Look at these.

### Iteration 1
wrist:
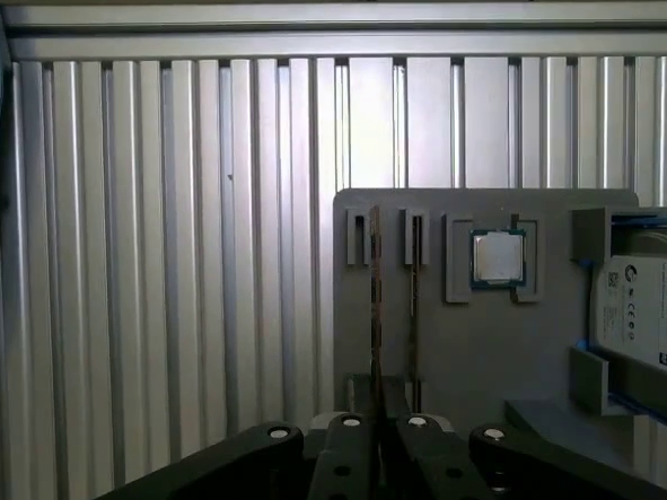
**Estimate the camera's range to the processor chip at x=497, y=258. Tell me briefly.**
Roughly 283 millimetres from the viewpoint.

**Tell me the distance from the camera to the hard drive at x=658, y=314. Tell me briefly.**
About 229 millimetres from the camera.

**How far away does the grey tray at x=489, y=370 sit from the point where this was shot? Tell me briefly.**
Roughly 297 millimetres from the viewpoint.


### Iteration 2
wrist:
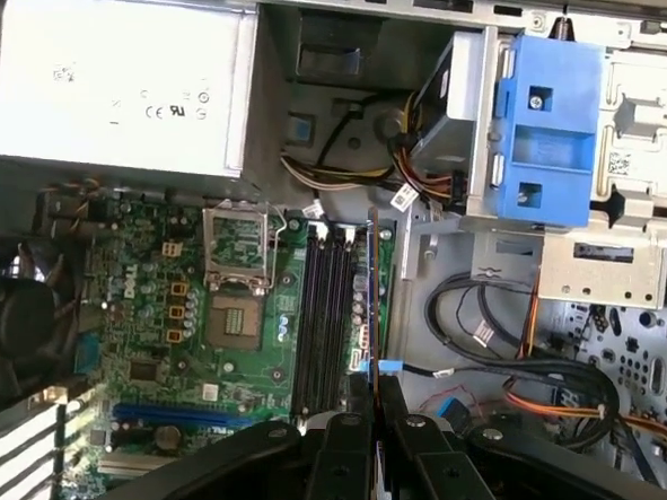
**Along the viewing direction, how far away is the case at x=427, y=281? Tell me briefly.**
Roughly 364 millimetres.

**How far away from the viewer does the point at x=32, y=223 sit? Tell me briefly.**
Estimated at 281 millimetres.

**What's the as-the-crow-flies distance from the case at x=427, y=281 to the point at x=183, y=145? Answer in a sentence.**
The distance is about 227 millimetres.

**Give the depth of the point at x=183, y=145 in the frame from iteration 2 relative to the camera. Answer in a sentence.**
The depth is 206 millimetres.

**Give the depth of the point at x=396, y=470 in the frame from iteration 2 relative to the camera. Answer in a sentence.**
Its depth is about 109 millimetres.


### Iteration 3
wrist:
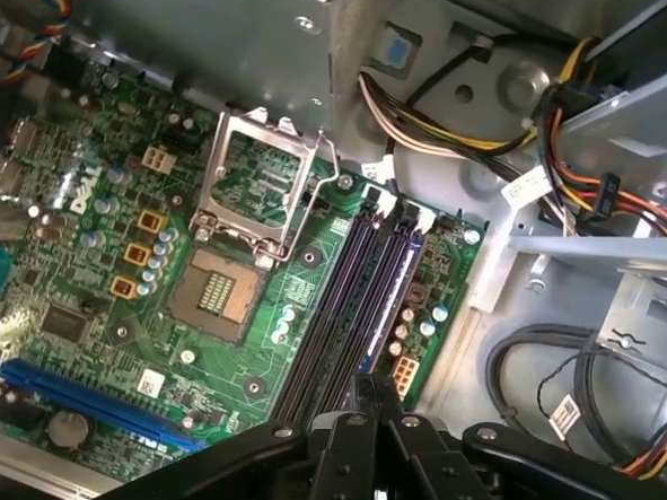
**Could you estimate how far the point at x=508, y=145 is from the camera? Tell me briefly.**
Estimated at 222 millimetres.

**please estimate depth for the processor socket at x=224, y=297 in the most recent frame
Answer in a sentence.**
The camera is 233 millimetres from the processor socket at x=224, y=297 in the most recent frame.

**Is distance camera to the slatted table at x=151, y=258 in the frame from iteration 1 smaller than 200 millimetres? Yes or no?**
no

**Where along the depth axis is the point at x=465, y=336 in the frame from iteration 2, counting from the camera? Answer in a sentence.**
The point at x=465, y=336 in the frame from iteration 2 sits about 362 millimetres away.

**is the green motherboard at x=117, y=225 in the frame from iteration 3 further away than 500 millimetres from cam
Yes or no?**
no

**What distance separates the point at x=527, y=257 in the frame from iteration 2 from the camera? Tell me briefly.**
About 306 millimetres from the camera.

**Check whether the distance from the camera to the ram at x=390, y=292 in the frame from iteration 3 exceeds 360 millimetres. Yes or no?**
no

